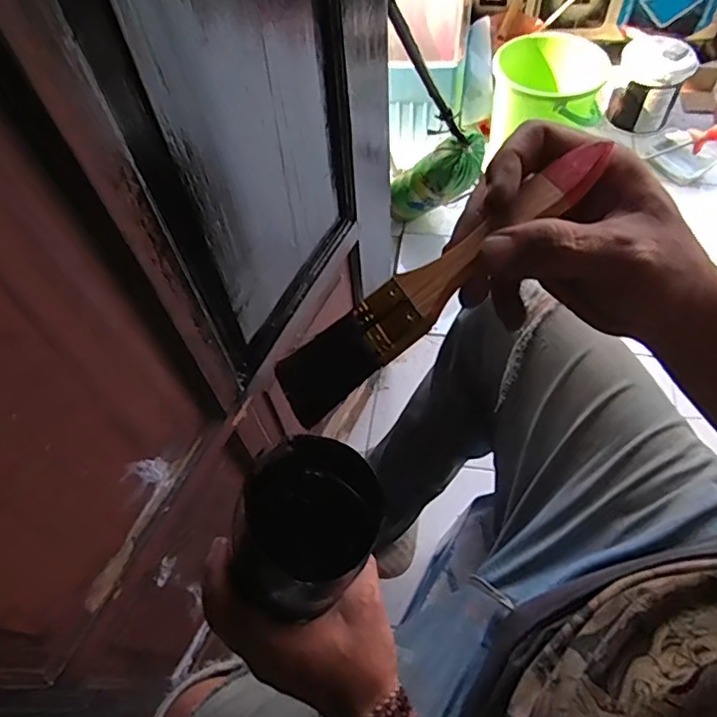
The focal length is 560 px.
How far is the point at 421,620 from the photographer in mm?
455

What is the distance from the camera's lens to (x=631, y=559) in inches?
15.79

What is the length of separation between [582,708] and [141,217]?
39.3 cm

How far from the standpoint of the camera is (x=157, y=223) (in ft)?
1.29

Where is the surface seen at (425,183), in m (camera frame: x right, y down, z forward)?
(0.143, -0.376, 1.193)

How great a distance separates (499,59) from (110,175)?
134.7 cm

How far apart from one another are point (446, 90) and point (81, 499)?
53.94 inches

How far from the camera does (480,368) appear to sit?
583 millimetres

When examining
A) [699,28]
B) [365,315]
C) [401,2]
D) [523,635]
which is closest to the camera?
[365,315]

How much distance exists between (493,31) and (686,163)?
2.148 ft

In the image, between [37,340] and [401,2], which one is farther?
[401,2]

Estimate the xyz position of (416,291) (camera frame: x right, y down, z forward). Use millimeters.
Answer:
(25, -29, 239)

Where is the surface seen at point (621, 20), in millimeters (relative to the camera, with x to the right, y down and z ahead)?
(767, -988, 1624)

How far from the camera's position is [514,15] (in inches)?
63.44

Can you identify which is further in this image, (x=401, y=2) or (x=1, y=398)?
(x=401, y=2)

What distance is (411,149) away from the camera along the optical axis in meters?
1.54

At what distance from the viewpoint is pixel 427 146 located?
1533mm

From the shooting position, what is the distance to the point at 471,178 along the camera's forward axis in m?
1.16

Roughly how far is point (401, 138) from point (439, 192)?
0.42 metres

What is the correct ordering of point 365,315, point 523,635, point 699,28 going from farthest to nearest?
point 699,28 → point 523,635 → point 365,315

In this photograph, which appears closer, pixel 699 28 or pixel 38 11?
pixel 38 11

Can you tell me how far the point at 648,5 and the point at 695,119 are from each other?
1.229 feet

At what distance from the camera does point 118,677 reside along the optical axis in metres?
0.57
